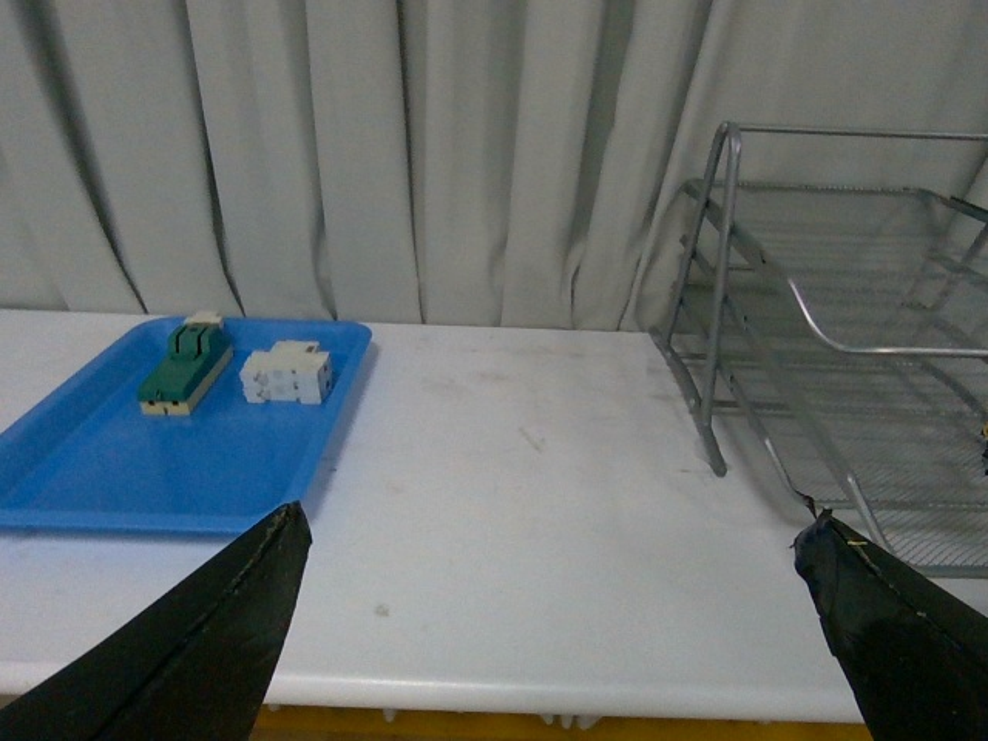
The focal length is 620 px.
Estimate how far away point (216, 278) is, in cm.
72.8
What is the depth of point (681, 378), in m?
0.645
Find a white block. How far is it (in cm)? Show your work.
Pixel: (284, 375)
Edges: (241, 371), (332, 373)
Span in pixels = sqrt((332 - 241)**2 + (373 - 371)**2) = 91 px
Physical span ~ 8.4 cm
Distance from the camera = focal length * physical span / span in pixels = 620 * 8.4 / 91 = 57.2 cm
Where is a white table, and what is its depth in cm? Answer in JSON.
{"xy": [525, 510], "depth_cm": 48.6}
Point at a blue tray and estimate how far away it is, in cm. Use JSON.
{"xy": [94, 462], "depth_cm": 52.1}
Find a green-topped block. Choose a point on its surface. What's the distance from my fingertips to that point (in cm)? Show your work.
Where the fingertips would meet: at (547, 509), depth ~ 10.2 cm
Green-topped block: at (184, 368), depth ~ 59.2 cm
Forward = object depth - fingertip depth = 59.2 - 10.2 = 49.0 cm
Right of the fingertips ~ -30.7 cm
Down from the fingertips ~ -3.2 cm
Total distance = sqrt(forward**2 + right**2 + down**2) = sqrt(49.0**2 + (-30.7)**2 + (-3.2)**2) = 57.9 cm
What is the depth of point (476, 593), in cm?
41.5
